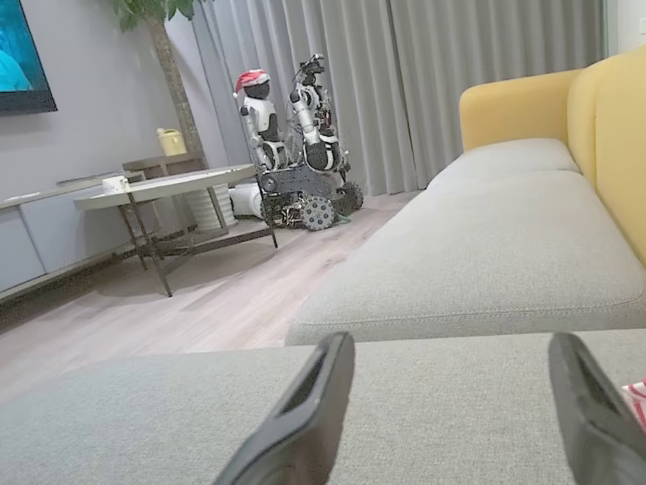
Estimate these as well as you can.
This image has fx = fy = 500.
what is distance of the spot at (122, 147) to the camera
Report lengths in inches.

131.4 inches

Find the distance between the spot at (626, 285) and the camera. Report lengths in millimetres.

609 millimetres

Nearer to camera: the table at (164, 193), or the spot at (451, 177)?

the spot at (451, 177)

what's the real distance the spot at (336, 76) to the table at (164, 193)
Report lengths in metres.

1.970 metres

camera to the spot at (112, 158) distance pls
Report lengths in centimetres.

326.4 centimetres

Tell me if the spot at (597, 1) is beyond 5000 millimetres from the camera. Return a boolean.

false

